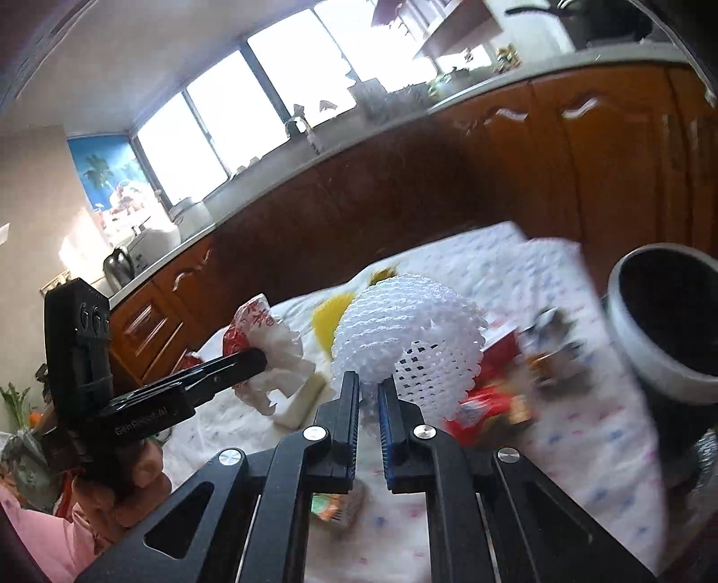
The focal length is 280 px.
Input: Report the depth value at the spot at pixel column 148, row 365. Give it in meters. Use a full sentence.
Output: Seen from the camera, the spot at pixel column 148, row 365 lies at a depth of 0.726 m.
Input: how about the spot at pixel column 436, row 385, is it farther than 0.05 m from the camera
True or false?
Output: True
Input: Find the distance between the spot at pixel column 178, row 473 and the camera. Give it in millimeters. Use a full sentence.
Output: The distance between the lens and the spot at pixel column 178, row 473 is 300 mm.
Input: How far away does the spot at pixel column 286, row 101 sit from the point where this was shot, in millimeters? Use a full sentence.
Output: The camera sees the spot at pixel column 286, row 101 at a depth of 1661 mm.
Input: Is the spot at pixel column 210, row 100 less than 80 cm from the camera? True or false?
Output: False
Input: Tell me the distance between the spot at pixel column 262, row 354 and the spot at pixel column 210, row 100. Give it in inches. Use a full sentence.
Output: The direct distance between the spot at pixel column 262, row 354 and the spot at pixel column 210, row 100 works out to 101.8 in.
